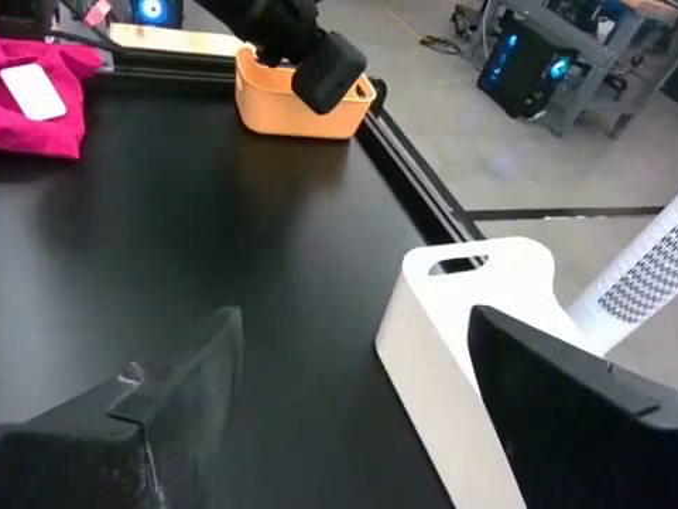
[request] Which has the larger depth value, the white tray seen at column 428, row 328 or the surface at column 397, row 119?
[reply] surface at column 397, row 119
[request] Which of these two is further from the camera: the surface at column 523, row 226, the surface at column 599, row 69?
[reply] surface at column 599, row 69
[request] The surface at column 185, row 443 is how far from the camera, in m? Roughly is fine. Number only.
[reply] 0.07
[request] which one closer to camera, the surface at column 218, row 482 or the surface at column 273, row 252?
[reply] surface at column 218, row 482
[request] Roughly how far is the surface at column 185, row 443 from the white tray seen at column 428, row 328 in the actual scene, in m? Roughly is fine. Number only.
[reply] 0.22
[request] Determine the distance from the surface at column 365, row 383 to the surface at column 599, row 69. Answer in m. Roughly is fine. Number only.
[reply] 3.29
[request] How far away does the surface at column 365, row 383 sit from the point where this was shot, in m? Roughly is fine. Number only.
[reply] 0.33
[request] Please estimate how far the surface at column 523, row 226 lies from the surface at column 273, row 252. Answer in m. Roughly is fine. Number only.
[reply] 1.98
